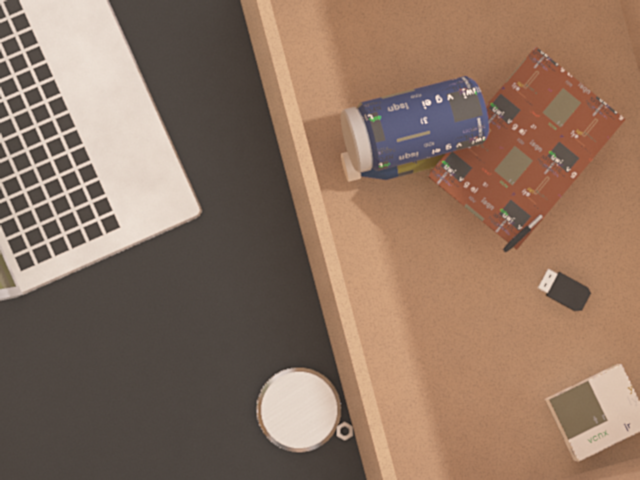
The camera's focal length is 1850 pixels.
Query: From where this photo was taken, how far away is pixel (533, 249)?
Result: About 1.9 metres
Query: how far away is the plug near (564, 290) from the camera in this shot
Result: About 1.9 metres
Query: Estimate how far from the lens the jar near (415, 124) is.
Result: About 1.8 metres
Query: Depth reading at pixel (126, 146)?
Result: About 1.9 metres
Query: Need depth of pixel (523, 403) from the camera.
Result: About 1.9 metres
